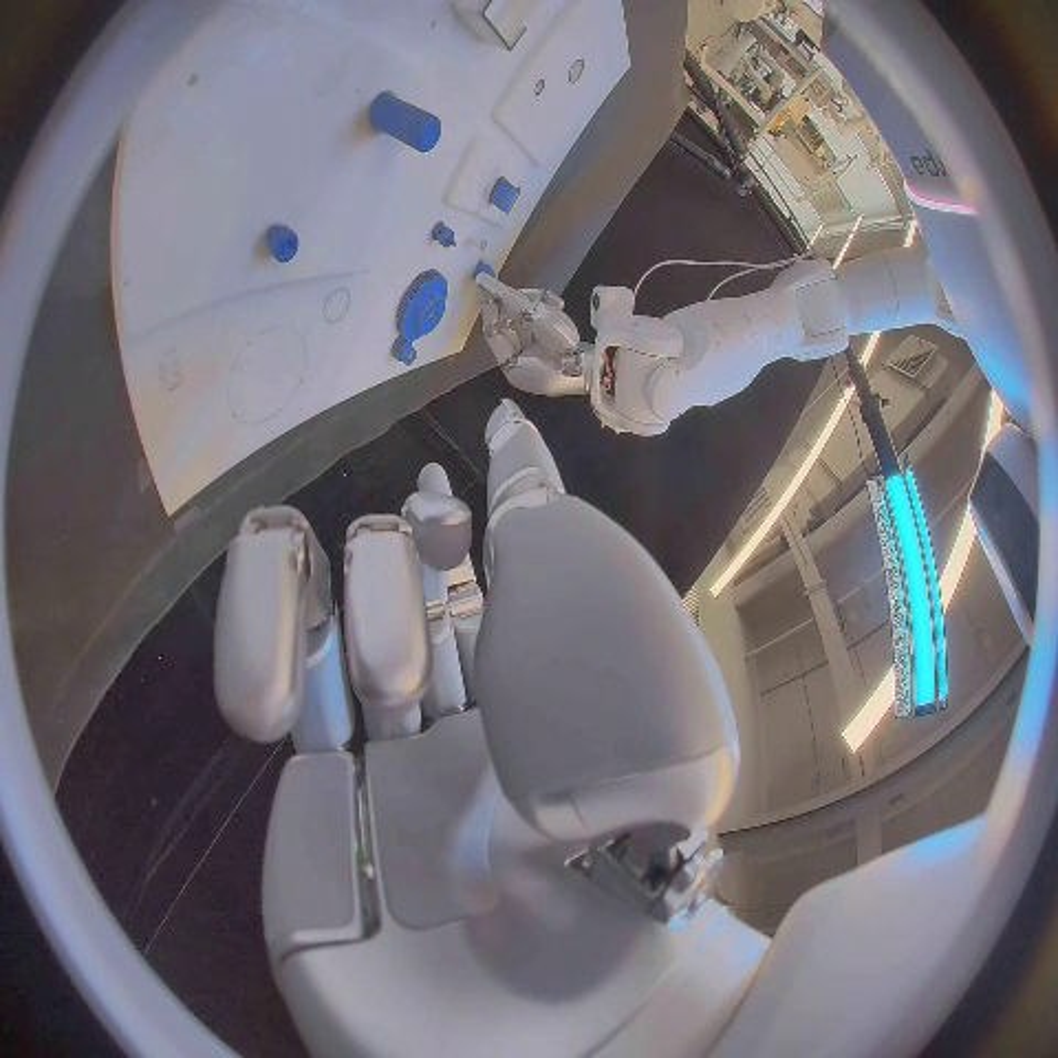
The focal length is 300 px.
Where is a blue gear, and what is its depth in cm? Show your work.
Position in the image: (419, 309)
Endpoints: (393, 351), (441, 277)
Span in pixels = sqrt((441 - 393)^2 + (351 - 277)^2) = 88 px
Real span: about 7.4 cm
Distance from the camera = focal length * real span / span in pixels = 300 * 7.4 / 88 = 25.2 cm
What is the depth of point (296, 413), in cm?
19.3
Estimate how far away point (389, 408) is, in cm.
34.4
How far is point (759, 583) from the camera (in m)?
2.08
